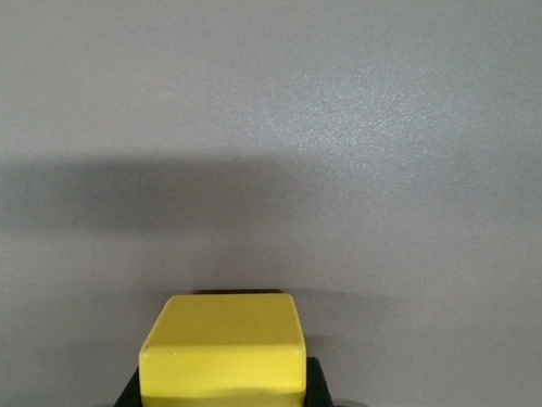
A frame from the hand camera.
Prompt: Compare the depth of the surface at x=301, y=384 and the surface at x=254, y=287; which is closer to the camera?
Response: the surface at x=301, y=384

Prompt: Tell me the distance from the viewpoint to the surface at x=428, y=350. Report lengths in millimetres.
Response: 170 mm

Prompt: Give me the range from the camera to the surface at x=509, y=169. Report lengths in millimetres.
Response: 164 mm

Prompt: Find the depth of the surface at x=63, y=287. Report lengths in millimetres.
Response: 163 mm

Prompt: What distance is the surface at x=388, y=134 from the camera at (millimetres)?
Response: 161 mm

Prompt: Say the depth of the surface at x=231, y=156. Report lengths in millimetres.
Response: 160 mm

